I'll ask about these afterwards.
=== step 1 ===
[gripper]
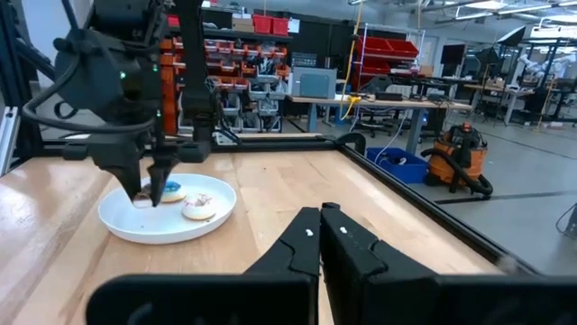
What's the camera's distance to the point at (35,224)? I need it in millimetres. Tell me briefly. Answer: Around 402 mm.
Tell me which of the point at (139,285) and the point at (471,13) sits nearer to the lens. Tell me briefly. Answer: Going with the point at (139,285).
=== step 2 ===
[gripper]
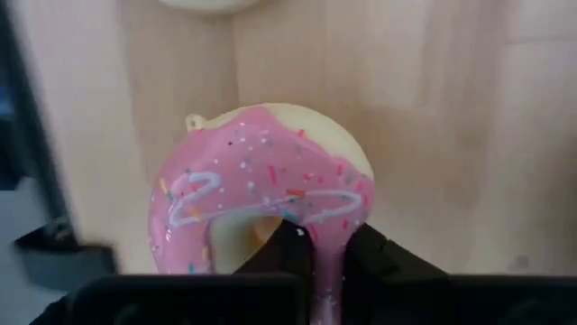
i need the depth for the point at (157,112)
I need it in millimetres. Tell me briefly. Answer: It's roughly 123 mm from the lens.
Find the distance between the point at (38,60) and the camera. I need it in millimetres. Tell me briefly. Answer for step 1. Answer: 595 mm.
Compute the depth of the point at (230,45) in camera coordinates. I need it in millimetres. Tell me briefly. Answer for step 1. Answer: Roughly 2300 mm from the viewpoint.
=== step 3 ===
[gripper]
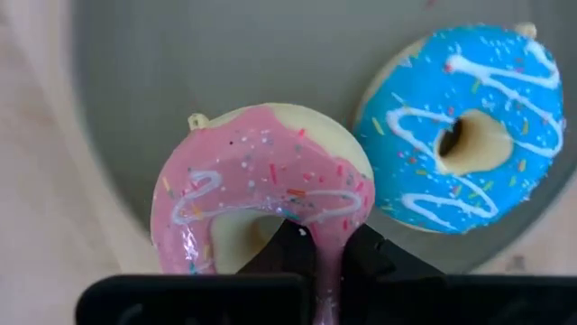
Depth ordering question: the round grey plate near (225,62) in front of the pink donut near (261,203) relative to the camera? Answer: no
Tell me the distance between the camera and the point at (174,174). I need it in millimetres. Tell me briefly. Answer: Roughly 87 mm from the viewpoint.
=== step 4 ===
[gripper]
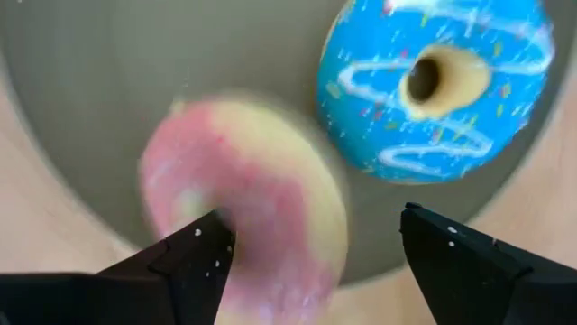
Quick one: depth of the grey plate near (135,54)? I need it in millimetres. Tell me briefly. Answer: About 110 mm from the camera.
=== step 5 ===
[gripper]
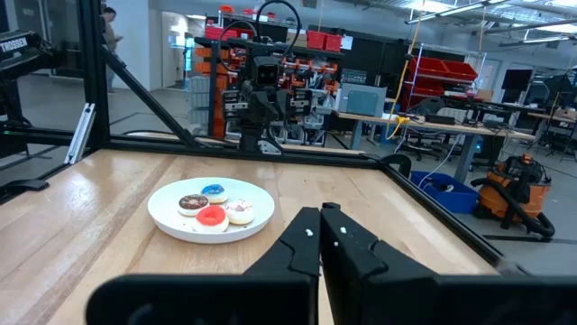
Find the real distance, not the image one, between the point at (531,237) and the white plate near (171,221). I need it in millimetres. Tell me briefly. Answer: Straight line: 2902 mm.
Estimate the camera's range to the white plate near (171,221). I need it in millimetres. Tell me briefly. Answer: Looks like 420 mm.
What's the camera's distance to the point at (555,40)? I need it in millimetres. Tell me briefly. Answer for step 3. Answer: It's 127 mm away.
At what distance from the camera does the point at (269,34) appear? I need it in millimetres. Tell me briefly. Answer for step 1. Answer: Maybe 2321 mm.
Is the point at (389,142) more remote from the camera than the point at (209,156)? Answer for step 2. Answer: yes
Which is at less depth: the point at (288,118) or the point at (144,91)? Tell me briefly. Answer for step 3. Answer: the point at (288,118)
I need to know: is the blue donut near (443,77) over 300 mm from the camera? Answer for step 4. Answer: no
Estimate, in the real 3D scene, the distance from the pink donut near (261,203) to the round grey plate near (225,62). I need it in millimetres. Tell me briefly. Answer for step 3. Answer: I get 62 mm.
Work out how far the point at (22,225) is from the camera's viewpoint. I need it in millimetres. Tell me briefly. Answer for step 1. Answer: It's roughly 397 mm from the lens.
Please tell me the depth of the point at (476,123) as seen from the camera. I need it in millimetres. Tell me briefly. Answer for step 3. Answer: 108 mm from the camera.
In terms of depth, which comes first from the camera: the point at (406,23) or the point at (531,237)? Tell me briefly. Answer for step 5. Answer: That's the point at (531,237).
